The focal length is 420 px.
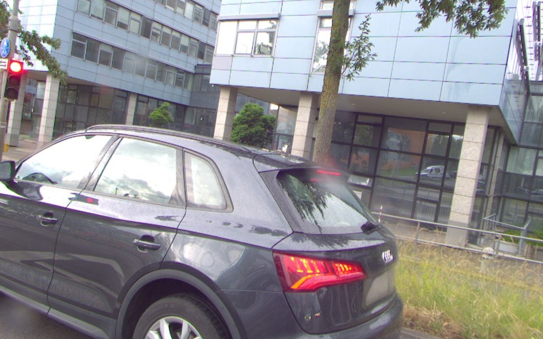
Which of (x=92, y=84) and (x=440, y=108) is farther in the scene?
(x=92, y=84)

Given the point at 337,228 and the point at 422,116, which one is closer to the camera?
the point at 337,228

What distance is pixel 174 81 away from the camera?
42075mm

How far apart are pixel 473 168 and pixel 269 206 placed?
16.0 m

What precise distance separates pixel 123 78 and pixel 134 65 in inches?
67.0

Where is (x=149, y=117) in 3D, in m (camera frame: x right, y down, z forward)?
(-10.36, -4.28, 35.94)

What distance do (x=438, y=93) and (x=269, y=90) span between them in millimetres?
8382

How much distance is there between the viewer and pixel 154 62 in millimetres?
40520

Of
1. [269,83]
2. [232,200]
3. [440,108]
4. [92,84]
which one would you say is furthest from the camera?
[92,84]

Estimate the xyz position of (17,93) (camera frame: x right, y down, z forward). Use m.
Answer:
(-5.51, -1.59, 9.09)

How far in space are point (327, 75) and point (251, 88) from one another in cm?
1596

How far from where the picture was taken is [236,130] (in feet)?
96.6

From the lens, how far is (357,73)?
242 inches

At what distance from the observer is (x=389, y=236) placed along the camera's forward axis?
269 cm

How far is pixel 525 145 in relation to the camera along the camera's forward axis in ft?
92.4

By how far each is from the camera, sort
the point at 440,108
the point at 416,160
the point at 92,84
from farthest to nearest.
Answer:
the point at 92,84, the point at 416,160, the point at 440,108

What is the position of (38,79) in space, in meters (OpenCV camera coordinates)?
(-23.09, -8.56, 41.57)

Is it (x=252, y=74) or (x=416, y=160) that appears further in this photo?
(x=416, y=160)

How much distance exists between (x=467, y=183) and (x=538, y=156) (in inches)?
593

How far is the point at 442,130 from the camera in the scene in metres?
26.1

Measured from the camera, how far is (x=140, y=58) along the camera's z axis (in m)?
38.1

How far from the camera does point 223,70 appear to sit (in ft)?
73.5

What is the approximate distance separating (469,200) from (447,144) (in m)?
10.4
